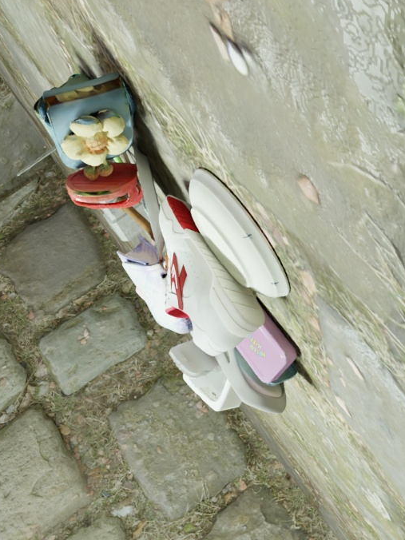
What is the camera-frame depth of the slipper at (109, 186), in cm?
109.2
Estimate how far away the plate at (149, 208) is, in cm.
112.8
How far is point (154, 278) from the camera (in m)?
1.24
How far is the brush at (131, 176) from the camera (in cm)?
123.9
